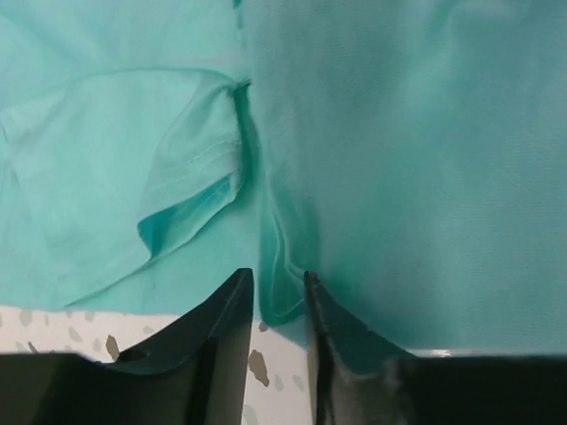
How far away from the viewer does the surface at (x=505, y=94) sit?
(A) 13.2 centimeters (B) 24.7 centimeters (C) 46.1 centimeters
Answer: (A) 13.2 centimeters
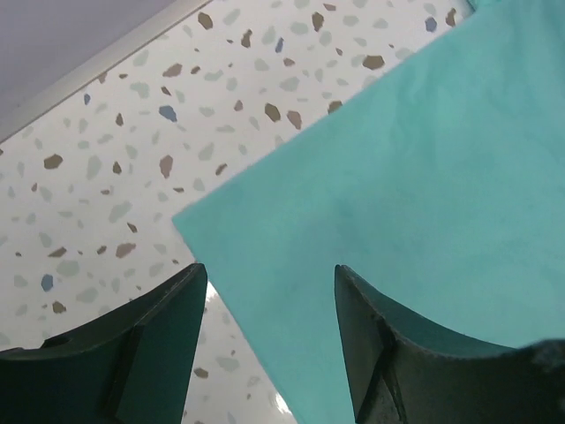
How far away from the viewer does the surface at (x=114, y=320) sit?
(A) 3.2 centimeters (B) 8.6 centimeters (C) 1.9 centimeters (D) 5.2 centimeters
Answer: (B) 8.6 centimeters
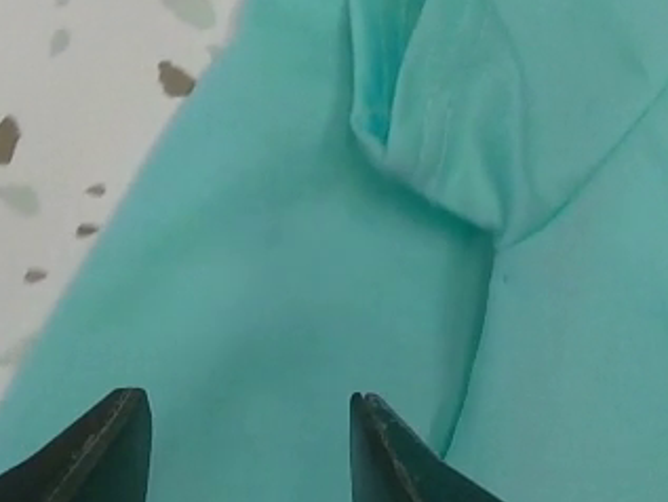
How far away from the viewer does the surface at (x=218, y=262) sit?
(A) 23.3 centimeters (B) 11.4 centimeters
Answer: (A) 23.3 centimeters
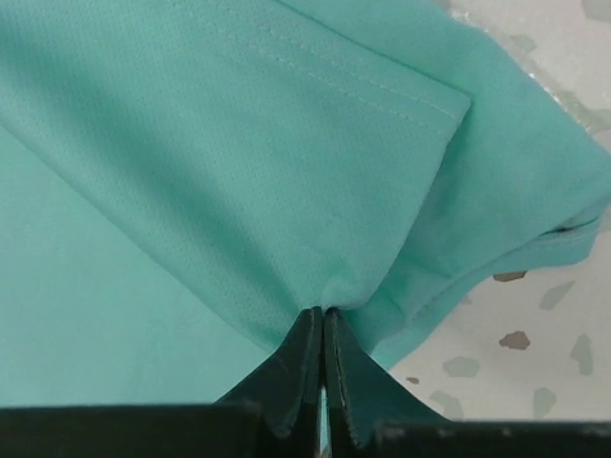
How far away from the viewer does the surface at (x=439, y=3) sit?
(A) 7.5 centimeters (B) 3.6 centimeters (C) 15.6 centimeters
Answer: (C) 15.6 centimeters
